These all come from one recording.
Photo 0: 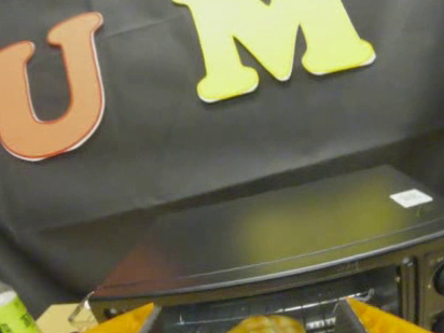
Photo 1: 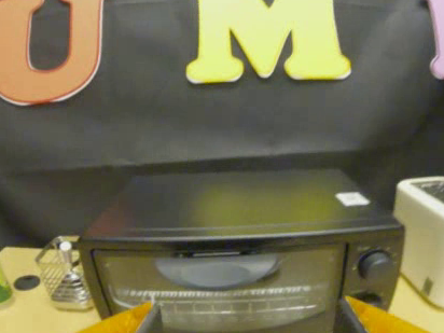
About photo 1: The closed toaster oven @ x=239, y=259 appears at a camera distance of 30.3 cm.
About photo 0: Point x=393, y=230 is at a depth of 23.6 cm.
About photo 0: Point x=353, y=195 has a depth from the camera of 33.9 cm.
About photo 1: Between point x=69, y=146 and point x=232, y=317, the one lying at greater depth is point x=69, y=146.
